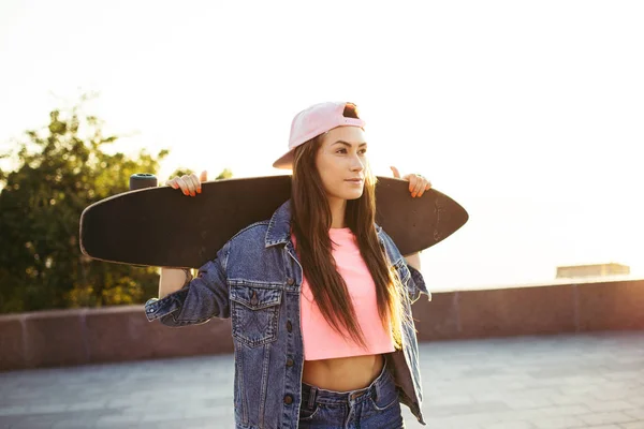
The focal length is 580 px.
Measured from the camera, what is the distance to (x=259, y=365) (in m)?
1.93

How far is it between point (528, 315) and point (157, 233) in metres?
5.18

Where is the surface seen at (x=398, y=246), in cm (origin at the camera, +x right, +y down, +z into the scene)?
(36, 15, 268)

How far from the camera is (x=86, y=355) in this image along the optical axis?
587 cm

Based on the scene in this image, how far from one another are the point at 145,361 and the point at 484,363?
3.38 m

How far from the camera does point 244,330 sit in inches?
77.1

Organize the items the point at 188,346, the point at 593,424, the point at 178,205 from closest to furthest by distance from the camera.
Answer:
the point at 178,205 < the point at 593,424 < the point at 188,346

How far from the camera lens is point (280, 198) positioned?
8.36 feet

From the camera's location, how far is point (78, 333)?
5848 mm

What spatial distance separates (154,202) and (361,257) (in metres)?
0.91

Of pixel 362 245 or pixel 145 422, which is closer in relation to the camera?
pixel 362 245

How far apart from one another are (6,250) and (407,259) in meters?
5.47

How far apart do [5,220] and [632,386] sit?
6419mm

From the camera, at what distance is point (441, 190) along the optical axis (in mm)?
2975

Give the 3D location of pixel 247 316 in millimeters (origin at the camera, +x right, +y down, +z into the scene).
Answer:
(-252, 346, 1958)

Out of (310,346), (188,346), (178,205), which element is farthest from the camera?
(188,346)

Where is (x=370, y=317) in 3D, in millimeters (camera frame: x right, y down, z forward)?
(171, 362, 2027)

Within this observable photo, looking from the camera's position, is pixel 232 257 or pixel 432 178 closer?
pixel 232 257

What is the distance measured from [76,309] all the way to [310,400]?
477 centimetres

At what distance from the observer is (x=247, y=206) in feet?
8.29

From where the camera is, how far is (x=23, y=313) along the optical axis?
582 centimetres

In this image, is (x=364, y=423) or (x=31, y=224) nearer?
(x=364, y=423)

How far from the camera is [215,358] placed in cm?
597
